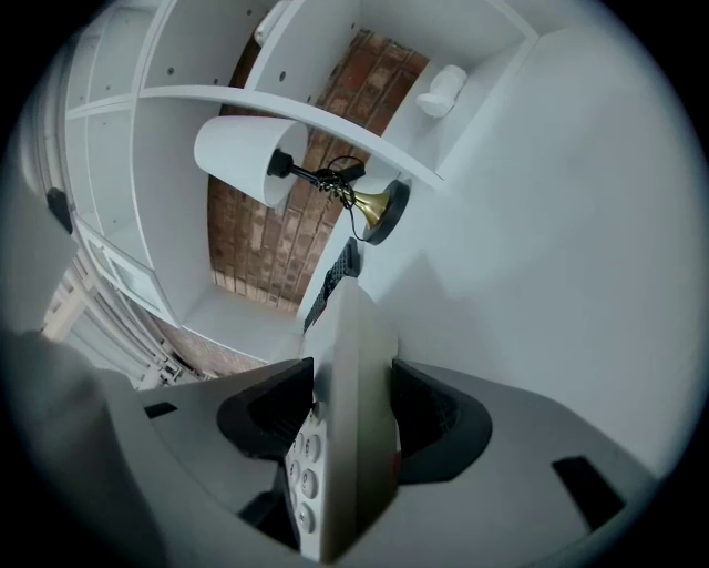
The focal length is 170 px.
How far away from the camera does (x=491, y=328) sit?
8.4 centimetres

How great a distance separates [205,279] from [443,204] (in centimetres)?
84.0

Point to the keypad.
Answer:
(306, 465)

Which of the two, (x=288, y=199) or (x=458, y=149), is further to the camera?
(x=288, y=199)

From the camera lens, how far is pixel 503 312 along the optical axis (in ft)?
0.265

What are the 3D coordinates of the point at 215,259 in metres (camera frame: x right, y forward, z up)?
(-0.638, 0.641, 0.100)

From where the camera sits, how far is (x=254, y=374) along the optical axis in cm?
6.3

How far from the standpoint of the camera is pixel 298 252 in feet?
2.002

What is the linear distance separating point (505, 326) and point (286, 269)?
2.293ft

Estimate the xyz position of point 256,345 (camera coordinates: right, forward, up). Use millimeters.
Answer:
(-383, 580, -252)

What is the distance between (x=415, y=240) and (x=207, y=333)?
74.9 centimetres

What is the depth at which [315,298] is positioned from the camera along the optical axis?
23.92 inches

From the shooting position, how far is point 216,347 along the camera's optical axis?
1.376 m

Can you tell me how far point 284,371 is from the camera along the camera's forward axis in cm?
7.2

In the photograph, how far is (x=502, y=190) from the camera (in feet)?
0.327

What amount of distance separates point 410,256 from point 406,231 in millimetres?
52

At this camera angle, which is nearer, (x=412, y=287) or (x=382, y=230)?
(x=412, y=287)

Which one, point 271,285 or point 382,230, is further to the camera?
point 271,285
